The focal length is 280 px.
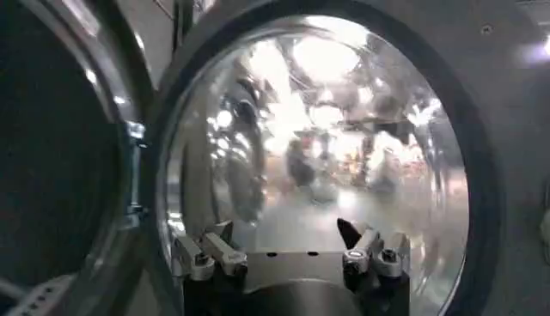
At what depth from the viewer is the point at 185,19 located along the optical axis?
0.679 metres

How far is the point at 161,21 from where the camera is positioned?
53.7cm

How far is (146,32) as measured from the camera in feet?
1.670

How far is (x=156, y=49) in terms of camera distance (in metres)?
0.540

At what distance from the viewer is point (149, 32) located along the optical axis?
513 millimetres
